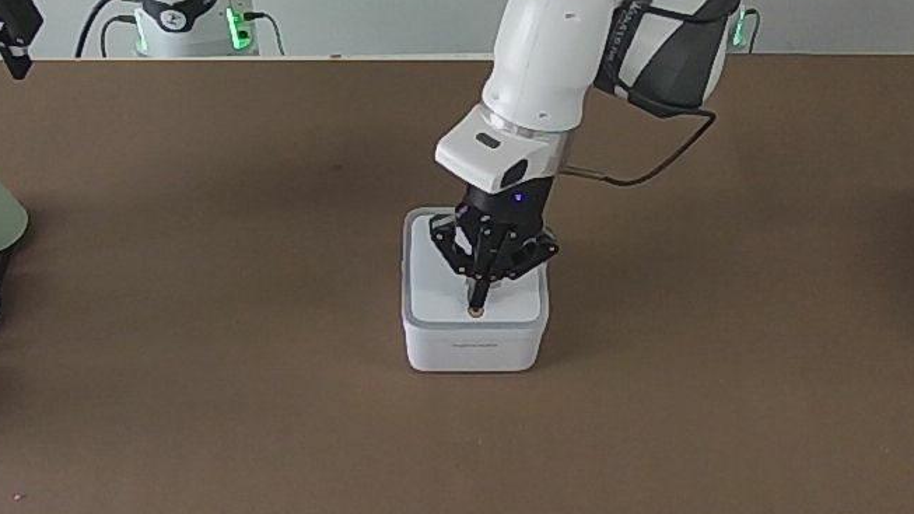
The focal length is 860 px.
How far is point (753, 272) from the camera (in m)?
1.04
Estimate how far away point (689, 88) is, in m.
0.72
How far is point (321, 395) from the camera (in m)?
0.94
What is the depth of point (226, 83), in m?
1.21
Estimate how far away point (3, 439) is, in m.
0.90
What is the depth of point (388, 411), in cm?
92.8
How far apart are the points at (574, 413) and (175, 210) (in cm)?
55.1
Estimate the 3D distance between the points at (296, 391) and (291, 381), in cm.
1.3
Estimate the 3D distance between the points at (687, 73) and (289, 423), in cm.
54.3
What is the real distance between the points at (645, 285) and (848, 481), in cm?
29.8
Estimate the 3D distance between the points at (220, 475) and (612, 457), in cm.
40.7
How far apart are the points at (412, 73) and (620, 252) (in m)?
0.41
